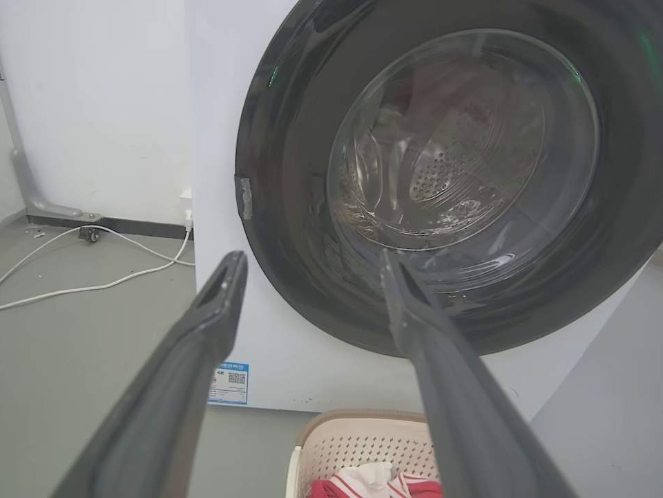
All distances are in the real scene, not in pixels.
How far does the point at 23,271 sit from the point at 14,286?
0.064 meters

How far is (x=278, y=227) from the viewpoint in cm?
39.5

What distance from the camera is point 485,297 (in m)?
0.472

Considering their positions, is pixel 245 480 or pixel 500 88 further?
pixel 245 480

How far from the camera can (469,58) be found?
13.63 inches

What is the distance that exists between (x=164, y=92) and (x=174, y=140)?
0.437 feet

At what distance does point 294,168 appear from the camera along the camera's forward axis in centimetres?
36.9

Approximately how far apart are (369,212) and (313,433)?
317 millimetres

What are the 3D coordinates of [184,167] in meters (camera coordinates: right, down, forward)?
(-0.447, -0.249, 1.010)

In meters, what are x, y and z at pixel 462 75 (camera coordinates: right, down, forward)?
(0.141, -0.187, 0.363)

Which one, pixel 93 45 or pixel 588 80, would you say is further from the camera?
pixel 93 45

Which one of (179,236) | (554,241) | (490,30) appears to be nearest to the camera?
(490,30)

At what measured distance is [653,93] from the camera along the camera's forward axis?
12.74 inches

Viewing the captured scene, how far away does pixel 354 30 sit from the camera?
304mm

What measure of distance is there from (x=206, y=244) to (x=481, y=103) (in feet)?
1.228

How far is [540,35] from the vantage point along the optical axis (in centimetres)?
31.4

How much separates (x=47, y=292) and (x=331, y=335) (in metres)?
0.827

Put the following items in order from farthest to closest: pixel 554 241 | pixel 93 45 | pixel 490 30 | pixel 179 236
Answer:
pixel 179 236 → pixel 93 45 → pixel 554 241 → pixel 490 30

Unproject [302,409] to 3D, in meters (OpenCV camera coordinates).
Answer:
(-0.053, 0.293, 0.627)

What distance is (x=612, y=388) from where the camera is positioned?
81.8cm

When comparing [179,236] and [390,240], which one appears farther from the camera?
[179,236]

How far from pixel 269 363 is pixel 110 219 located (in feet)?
2.907

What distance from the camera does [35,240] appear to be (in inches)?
40.32
